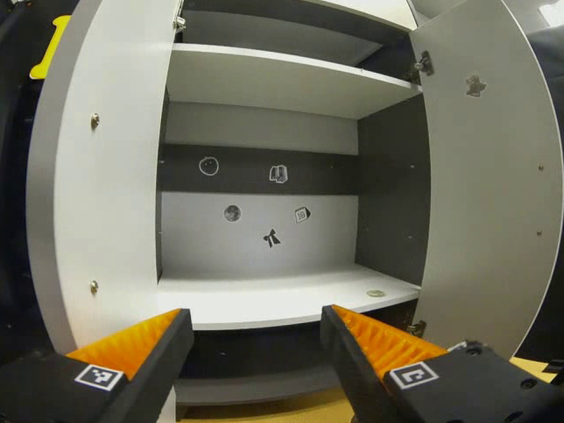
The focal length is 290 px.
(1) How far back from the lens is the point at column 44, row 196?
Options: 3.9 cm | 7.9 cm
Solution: 7.9 cm
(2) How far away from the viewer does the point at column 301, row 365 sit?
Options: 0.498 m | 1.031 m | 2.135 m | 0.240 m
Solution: 0.498 m
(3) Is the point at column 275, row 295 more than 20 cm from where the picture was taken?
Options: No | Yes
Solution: Yes
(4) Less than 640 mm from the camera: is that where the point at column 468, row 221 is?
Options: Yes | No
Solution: Yes
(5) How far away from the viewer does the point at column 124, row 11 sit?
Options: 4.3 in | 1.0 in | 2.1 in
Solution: 4.3 in
